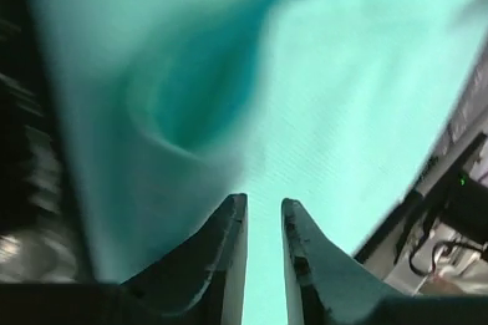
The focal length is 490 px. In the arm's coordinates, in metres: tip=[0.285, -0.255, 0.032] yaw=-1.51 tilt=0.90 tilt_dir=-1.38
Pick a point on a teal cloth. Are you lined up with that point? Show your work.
Teal cloth: pixel (267, 16)
Going straight down, the gripper lands at: (224, 186)
Offset right in the picture: about 0.020 m
Offset up in the picture: about 0.053 m
Picture right, in the arm's axes = (cos(yaw), sin(yaw)) = (cos(-1.51), sin(-1.51)) = (0.061, -0.998)
Picture up, in the arm's axes = (-sin(yaw), cos(yaw)) = (0.998, 0.061)
Move = offset right * picture right + offset up * picture up = 0.020 * (0.061, -0.998) + 0.053 * (0.998, 0.061) = (0.054, -0.017) m
New position = tip + move = (0.285, -0.255) + (0.054, -0.017) = (0.339, -0.272) m
Length of the move = sqrt(0.054^2 + (-0.017)^2) = 0.057 m
Lined up (within 0.02 m)? 0.057 >= 0.02, so no
